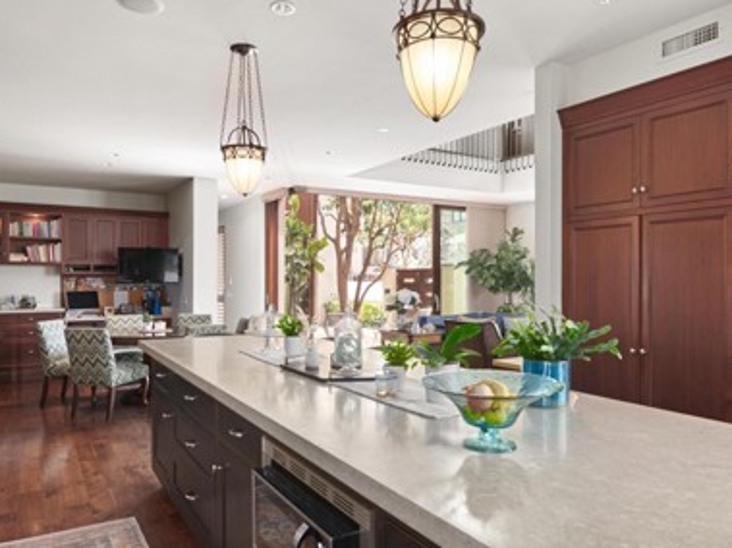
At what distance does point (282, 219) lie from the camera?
8681 mm

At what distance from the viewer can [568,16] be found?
3113mm

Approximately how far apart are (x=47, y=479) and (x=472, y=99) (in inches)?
160

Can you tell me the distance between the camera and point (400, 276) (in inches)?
395

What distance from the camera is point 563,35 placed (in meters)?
3.35

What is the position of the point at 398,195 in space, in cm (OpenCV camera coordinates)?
(50, -123, 911)

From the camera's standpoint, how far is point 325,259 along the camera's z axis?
9.81m

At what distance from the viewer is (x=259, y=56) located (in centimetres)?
352

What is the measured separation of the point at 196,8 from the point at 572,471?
2743 mm

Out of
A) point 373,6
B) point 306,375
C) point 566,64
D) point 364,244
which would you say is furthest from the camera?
point 364,244

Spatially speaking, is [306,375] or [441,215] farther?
[441,215]

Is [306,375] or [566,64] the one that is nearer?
[306,375]

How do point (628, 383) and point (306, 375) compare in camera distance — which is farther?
point (628, 383)

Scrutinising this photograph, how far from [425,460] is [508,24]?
2669 mm

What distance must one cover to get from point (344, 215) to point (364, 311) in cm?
169

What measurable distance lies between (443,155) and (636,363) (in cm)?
574

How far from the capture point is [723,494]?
1.13 m

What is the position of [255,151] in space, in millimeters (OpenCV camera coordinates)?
(-681, -745, 3470)

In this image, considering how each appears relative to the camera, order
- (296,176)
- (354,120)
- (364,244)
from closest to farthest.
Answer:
(354,120)
(296,176)
(364,244)

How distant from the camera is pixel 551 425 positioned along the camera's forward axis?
1.65 metres

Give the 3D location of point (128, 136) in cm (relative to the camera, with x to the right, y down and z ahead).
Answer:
(-225, -129, 530)

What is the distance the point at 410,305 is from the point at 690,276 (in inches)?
179

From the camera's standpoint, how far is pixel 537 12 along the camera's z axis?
10.0ft
